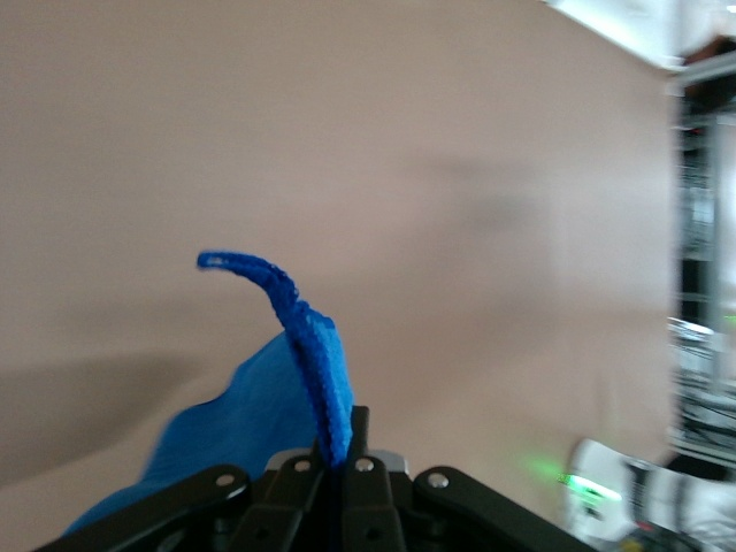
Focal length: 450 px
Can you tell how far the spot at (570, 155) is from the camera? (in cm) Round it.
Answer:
94 cm
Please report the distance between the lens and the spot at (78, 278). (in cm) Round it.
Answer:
37 cm
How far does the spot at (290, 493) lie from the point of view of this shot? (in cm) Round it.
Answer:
11 cm
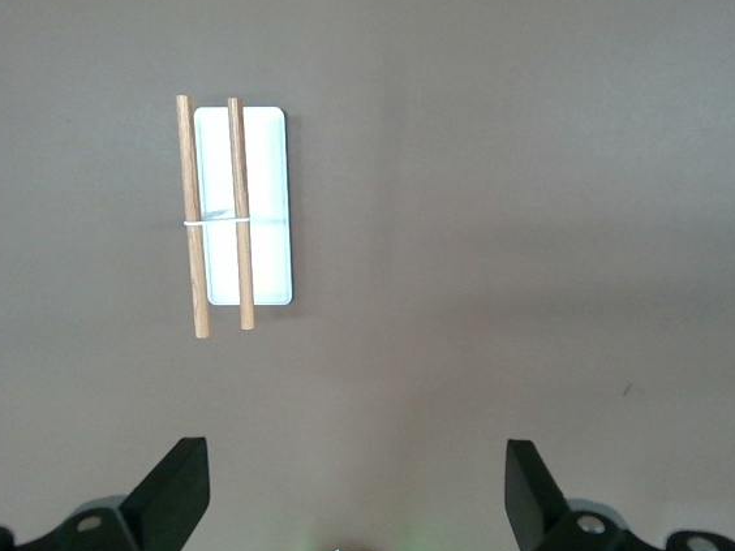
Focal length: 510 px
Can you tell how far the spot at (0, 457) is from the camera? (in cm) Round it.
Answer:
71 cm
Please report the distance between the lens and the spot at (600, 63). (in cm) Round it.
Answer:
58 cm
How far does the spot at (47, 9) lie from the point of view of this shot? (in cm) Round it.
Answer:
60 cm
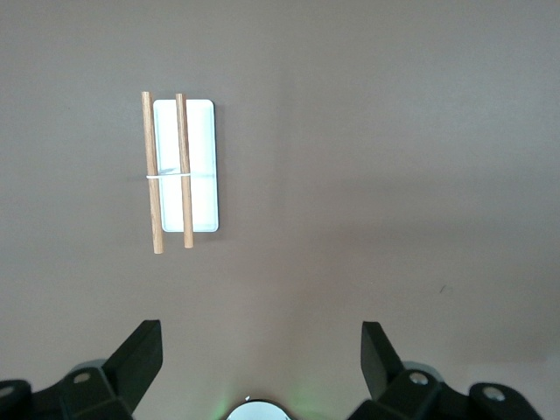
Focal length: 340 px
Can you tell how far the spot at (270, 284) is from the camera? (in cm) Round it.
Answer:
67 cm
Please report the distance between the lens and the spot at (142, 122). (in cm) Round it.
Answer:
61 cm
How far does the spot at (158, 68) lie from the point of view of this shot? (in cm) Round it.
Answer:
59 cm
